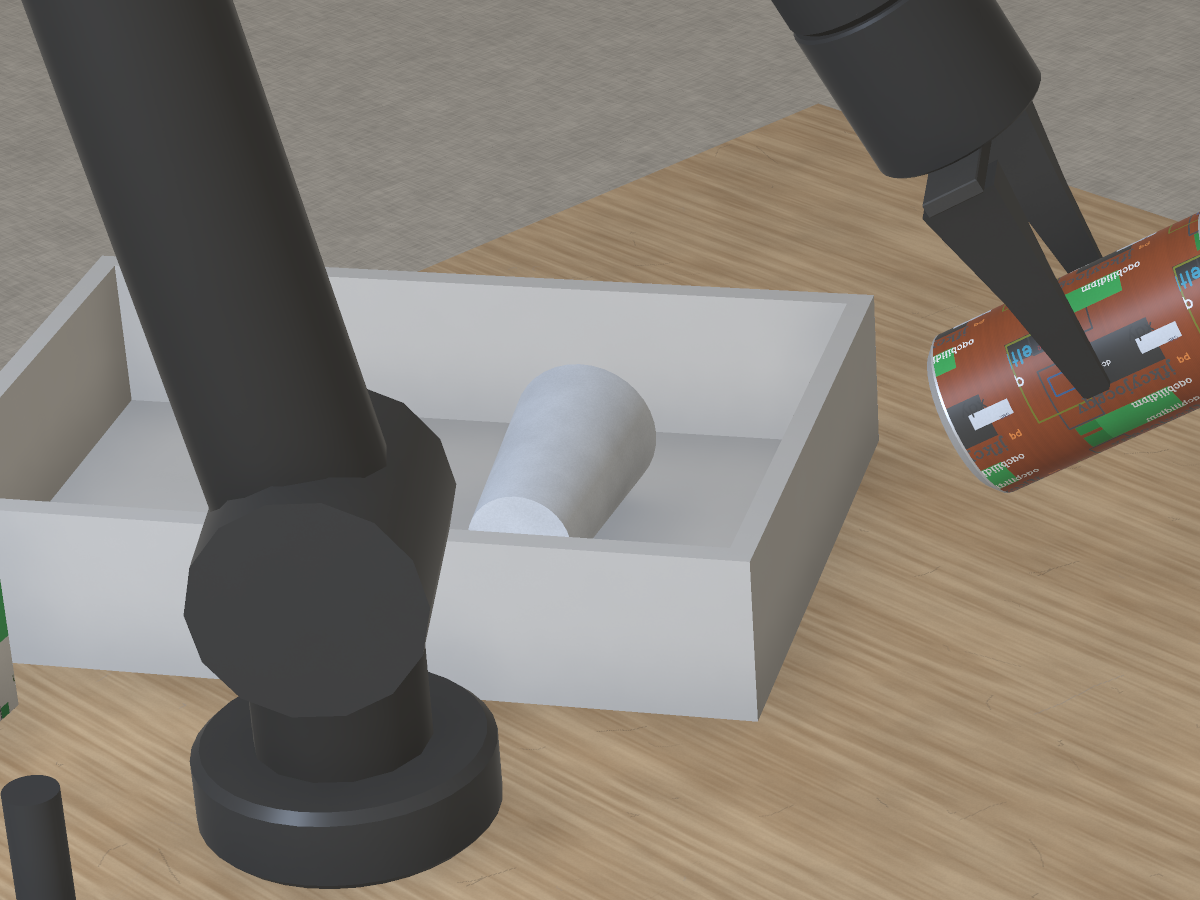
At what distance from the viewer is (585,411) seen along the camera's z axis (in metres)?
1.784

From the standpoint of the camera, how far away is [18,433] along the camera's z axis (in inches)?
72.11

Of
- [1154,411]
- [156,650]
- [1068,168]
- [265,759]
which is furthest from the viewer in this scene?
[1068,168]

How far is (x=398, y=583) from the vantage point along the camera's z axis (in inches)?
59.45

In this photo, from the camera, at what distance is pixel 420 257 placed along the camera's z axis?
170.38 inches

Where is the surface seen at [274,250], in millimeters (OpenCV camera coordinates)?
(-120, -74, 1482)

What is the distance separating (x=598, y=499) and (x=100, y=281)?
30.5cm

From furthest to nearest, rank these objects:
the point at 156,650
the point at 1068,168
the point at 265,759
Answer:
the point at 1068,168 > the point at 156,650 > the point at 265,759

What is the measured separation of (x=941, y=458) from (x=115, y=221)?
1.701ft

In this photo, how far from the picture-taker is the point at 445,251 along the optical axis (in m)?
4.338

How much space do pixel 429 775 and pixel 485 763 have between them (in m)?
0.025

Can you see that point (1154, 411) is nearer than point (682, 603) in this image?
Yes

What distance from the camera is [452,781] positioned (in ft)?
5.141

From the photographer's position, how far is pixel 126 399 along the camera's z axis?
6.426 feet

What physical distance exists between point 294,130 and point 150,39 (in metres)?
3.255

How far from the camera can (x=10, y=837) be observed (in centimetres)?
152.8

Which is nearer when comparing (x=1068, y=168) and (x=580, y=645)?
(x=580, y=645)

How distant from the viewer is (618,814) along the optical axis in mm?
1602

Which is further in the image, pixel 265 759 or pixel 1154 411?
pixel 265 759

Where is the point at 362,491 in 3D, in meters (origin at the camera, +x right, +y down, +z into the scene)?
(-0.090, 0.016, 1.516)

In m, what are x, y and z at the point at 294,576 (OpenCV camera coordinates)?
(-0.115, 0.048, 1.512)

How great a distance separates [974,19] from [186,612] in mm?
373

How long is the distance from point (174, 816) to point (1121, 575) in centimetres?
43.0
